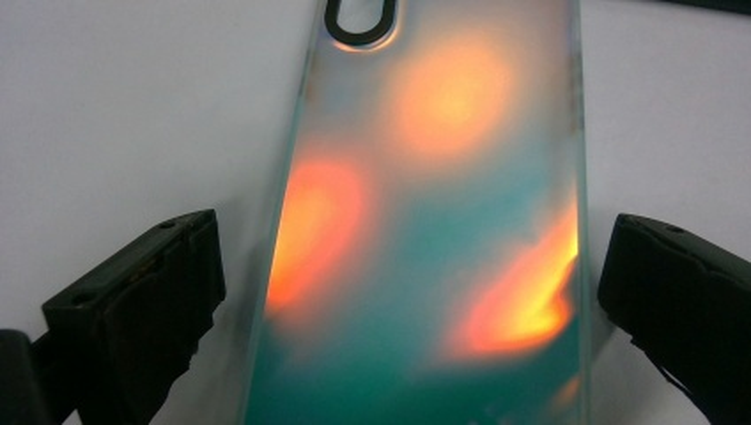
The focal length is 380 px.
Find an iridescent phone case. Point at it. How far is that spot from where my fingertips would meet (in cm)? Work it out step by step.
Where the fingertips would meet: at (410, 235), depth ≈ 11.2 cm
Iridescent phone case: at (420, 330), depth ≈ 8.2 cm
Forward = object depth − fingertip depth = 8.2 − 11.2 = -3.0 cm
Right of the fingertips ≈ -0.1 cm
Down from the fingertips ≈ 1.9 cm
Straight-line distance = √(forward² + right² + down²) = √((-3.0)² + (-0.1)² + 1.9²) = 3.6 cm
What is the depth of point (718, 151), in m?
0.102
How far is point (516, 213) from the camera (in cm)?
9.9
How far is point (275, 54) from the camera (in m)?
0.116
